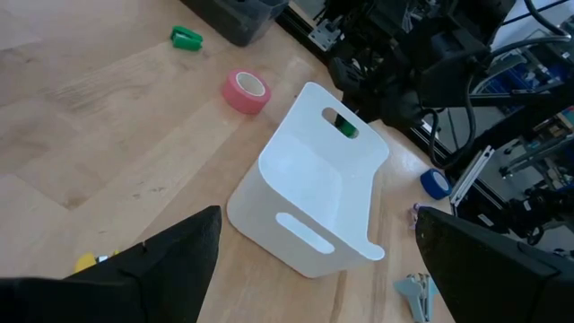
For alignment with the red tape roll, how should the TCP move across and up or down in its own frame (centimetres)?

6.6 to the left, then 1.7 up

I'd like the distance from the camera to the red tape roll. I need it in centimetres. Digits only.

36.7

